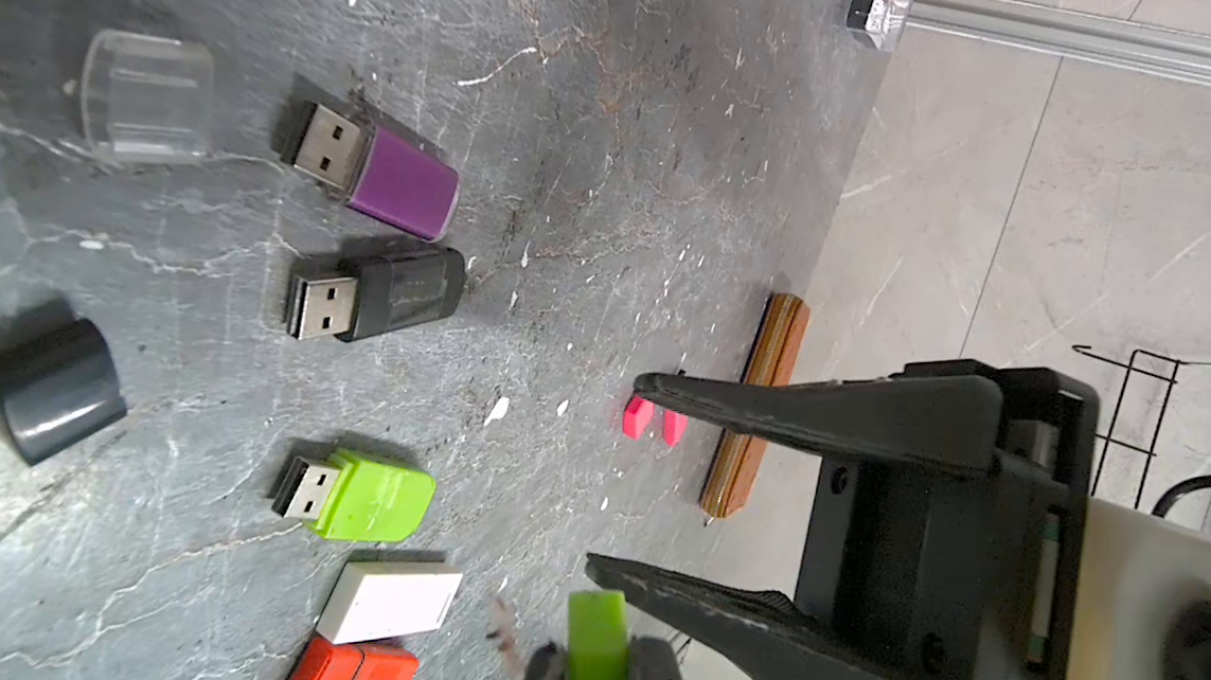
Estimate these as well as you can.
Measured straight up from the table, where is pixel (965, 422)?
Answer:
Relative to the table, the height of pixel (965, 422) is 13 cm.
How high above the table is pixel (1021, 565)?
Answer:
Relative to the table, the height of pixel (1021, 565) is 15 cm.
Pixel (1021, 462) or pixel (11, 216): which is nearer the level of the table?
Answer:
Of pixel (1021, 462) and pixel (11, 216), pixel (11, 216) is lower.
